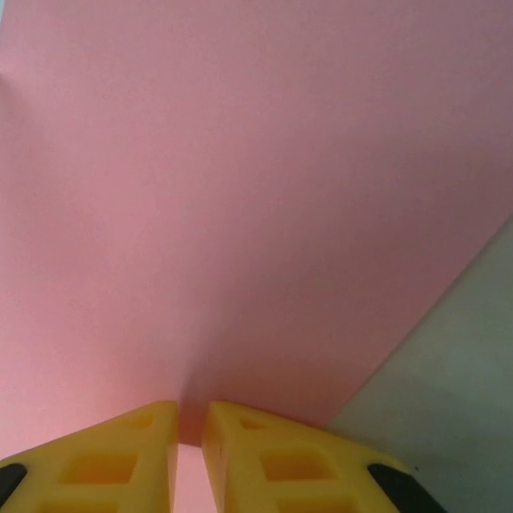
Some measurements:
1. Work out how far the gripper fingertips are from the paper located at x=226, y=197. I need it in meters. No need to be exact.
0.05 m, roughly.
